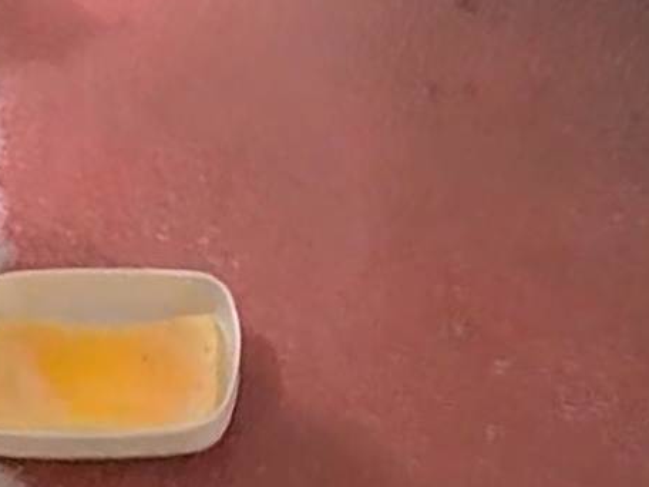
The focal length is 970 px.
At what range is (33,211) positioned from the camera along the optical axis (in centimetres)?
51.8

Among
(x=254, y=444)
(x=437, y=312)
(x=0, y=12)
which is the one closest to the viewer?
(x=254, y=444)

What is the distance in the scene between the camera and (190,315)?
460 mm

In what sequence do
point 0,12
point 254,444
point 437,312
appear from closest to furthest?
point 254,444 → point 437,312 → point 0,12

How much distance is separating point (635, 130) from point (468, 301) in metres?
0.166

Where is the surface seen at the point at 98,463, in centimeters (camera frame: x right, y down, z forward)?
(-9.9, 9.7, 43.1)

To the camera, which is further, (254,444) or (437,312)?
(437,312)

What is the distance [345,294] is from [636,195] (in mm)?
177

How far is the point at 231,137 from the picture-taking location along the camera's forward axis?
0.563m

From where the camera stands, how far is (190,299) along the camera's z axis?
459 mm

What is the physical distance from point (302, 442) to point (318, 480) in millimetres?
20

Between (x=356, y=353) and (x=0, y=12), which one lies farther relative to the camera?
(x=0, y=12)

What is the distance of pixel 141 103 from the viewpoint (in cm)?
57.2

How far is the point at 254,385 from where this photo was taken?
46.2 centimetres

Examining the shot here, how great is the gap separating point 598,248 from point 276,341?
0.592ft

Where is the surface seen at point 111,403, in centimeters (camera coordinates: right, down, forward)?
(-9.8, 7.4, 45.2)

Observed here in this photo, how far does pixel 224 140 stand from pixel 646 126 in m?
0.249

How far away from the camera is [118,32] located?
0.607m

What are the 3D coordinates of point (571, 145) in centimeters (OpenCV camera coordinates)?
(14.5, -5.7, 56.9)

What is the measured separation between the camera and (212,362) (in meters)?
0.455

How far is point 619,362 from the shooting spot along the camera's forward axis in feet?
1.551

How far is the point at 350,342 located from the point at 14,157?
21.4 cm

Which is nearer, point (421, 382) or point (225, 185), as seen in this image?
point (421, 382)
